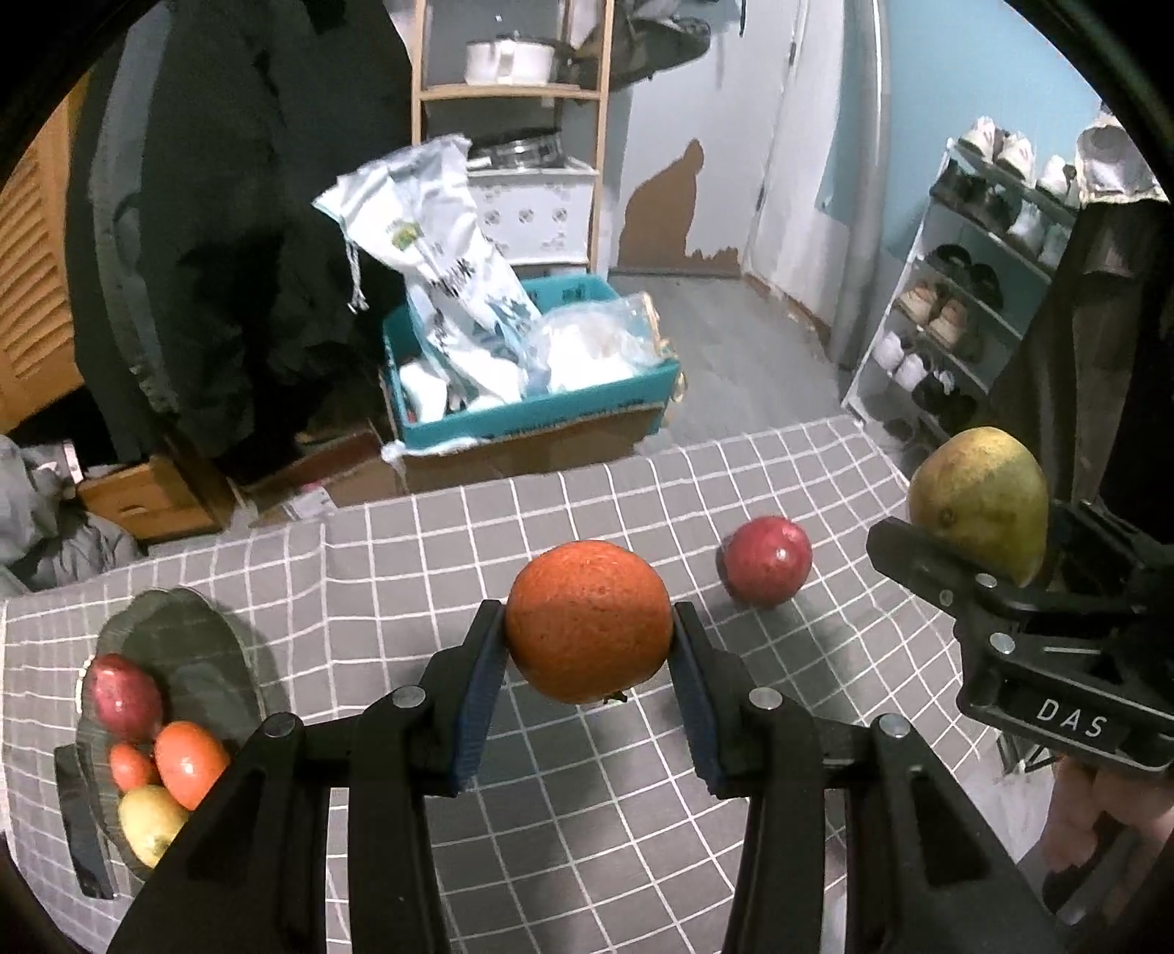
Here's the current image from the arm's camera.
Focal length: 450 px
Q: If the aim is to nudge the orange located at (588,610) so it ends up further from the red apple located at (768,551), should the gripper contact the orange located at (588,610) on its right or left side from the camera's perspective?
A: right
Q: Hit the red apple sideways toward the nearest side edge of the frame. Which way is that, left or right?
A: right
